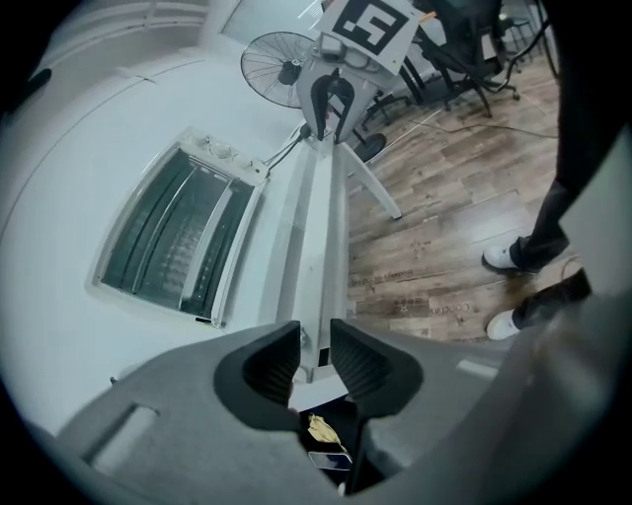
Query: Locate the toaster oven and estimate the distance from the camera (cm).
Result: (178, 238), 38.1 cm
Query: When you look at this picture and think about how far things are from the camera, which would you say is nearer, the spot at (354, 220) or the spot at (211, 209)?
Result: the spot at (211, 209)
